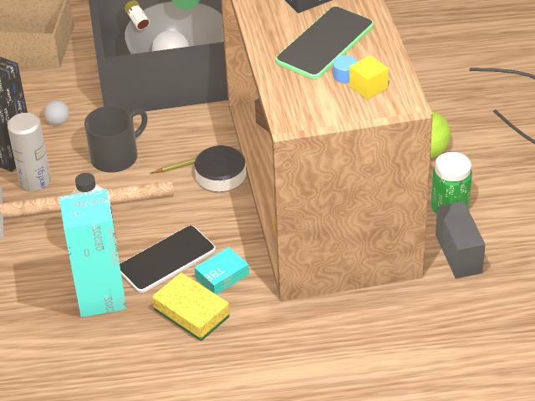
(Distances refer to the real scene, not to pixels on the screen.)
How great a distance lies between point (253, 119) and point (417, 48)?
36.5cm

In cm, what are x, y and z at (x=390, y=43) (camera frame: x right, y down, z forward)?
(18.2, -23.3, 210.2)

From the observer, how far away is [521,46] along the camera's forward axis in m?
2.611

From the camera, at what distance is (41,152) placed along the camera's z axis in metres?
2.331

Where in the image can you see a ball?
[56, 112]

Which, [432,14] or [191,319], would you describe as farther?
[432,14]

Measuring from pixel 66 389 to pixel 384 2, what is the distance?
0.753 meters

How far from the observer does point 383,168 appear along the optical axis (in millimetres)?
2027

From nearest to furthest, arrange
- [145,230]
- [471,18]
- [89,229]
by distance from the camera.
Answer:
[89,229] → [145,230] → [471,18]

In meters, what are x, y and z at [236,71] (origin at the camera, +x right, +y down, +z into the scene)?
(-0.052, -0.222, 2.445)

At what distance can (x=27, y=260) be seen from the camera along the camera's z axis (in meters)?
2.265

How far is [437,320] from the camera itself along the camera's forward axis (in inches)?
84.41

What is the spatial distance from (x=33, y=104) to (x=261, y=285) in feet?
1.995

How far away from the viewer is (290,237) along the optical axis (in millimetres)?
2089

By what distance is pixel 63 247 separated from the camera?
228.2 cm

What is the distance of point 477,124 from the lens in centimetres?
246.1

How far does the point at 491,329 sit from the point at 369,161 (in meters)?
0.333

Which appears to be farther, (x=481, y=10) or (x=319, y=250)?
(x=481, y=10)

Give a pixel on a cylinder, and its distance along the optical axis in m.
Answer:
[343, 68], 2.025 m
